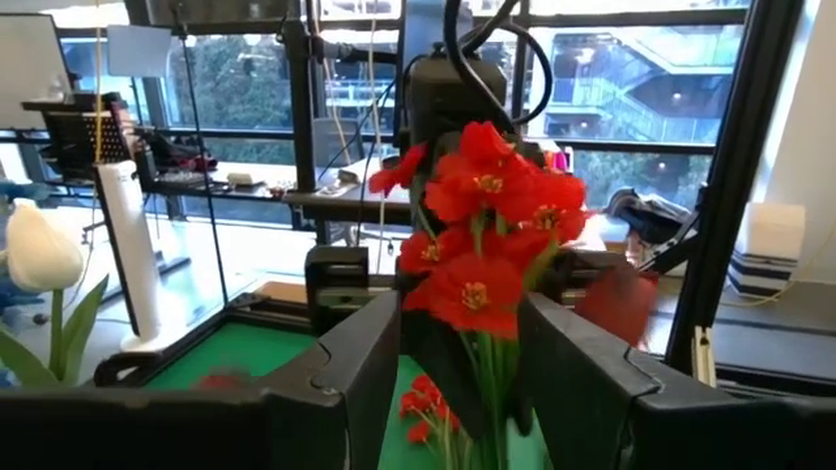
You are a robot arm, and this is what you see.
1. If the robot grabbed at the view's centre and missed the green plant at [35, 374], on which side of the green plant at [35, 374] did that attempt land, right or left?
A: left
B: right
B
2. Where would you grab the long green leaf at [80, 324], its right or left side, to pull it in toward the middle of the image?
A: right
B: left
A
